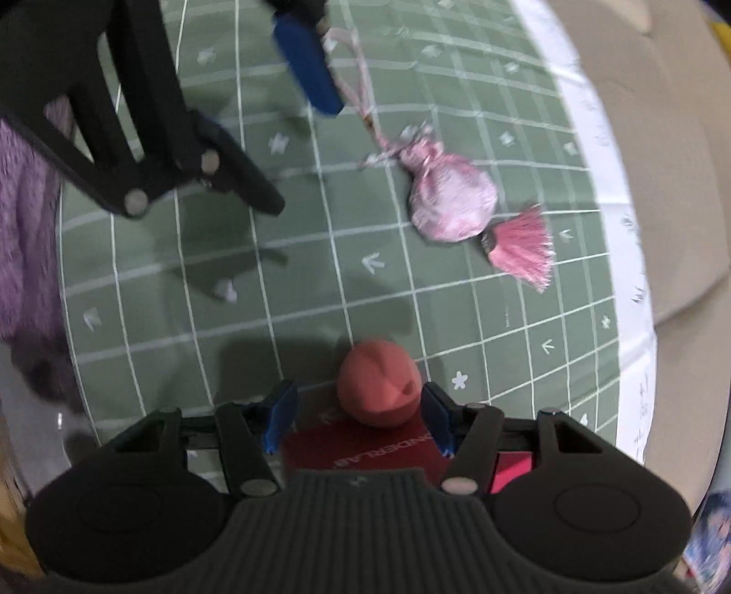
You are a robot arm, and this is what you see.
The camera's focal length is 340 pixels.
Between the spot at <316, 327> and the ball, which is nearer the lens?
=> The ball.
Checking: how far is the spot at <542, 312> from my camera right now in cm?
=> 26.3 cm.
Where in the image can you see a red box?
=> <366, 455>
How long would a straight line from the spot at <275, 308> to the spot at <503, 200> be in cm?
=> 19.6 cm.
